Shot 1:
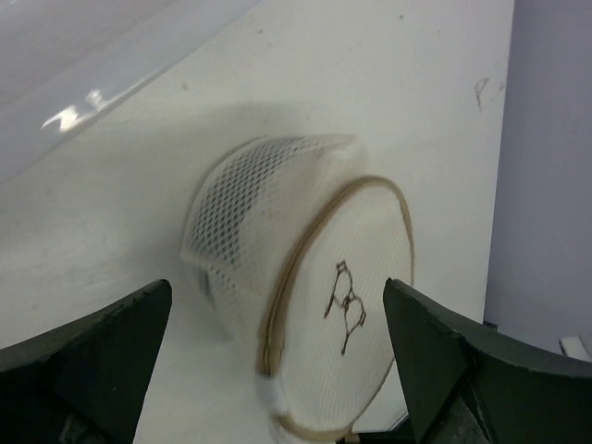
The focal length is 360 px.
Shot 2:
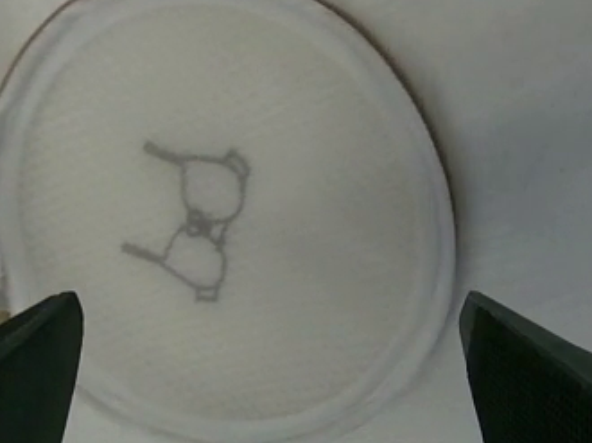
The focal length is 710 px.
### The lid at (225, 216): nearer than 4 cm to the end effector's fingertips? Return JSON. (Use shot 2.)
{"answer": false}

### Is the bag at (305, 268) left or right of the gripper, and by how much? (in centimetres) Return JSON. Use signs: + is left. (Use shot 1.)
{"left_cm": -1.0}

